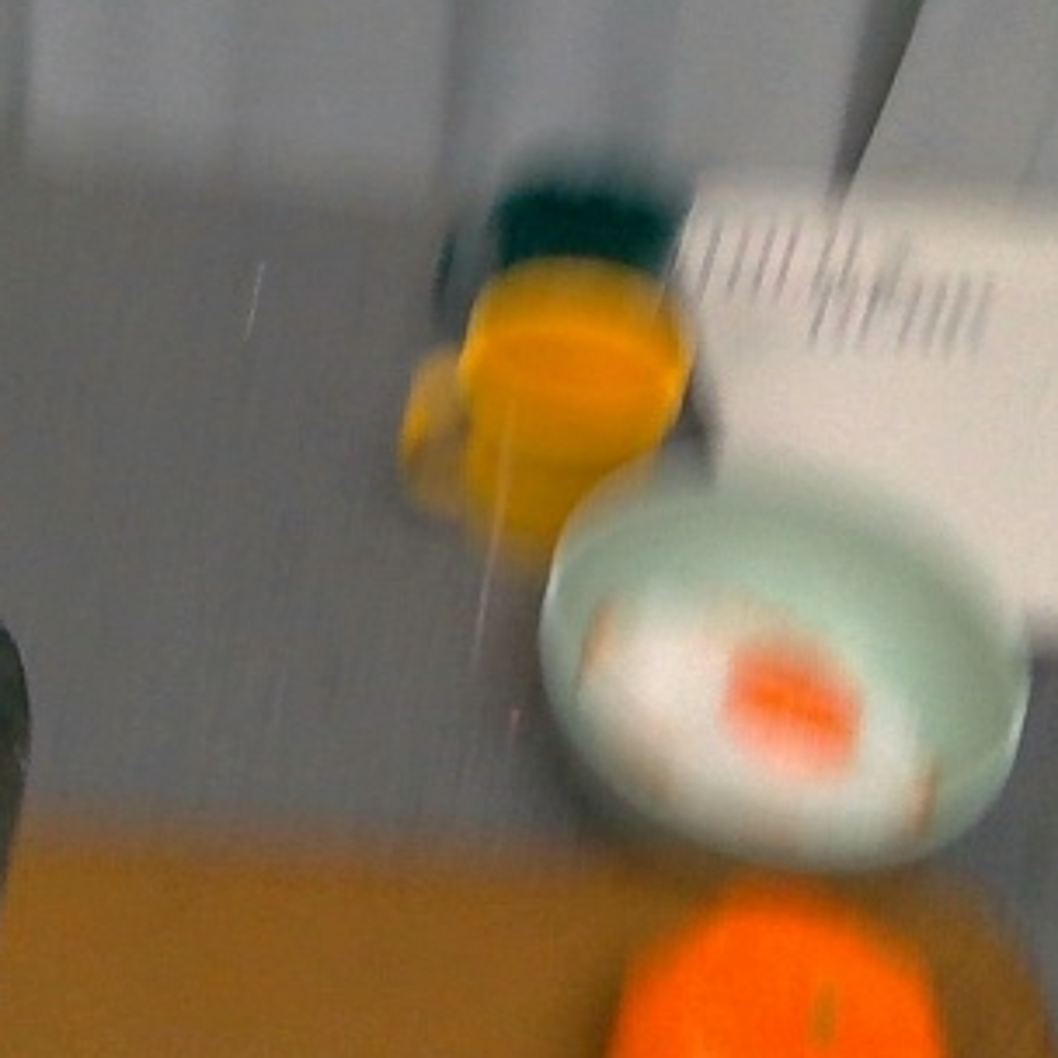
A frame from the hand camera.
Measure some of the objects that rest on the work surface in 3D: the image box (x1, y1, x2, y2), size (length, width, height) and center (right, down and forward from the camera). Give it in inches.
1. light green bowl: [539, 466, 1030, 870]; [5.2, 4.9, 2.1]; [2.7, 1.6, 16.6] in

